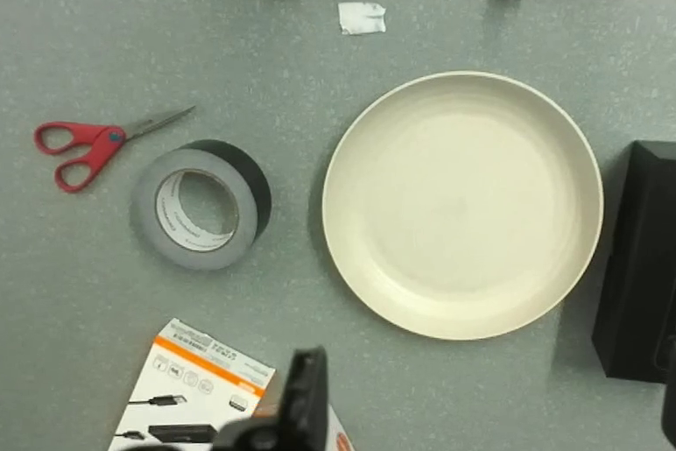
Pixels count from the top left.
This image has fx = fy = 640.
Jaw opening for the COSIMIXO tape roll?
About 115 millimeters.
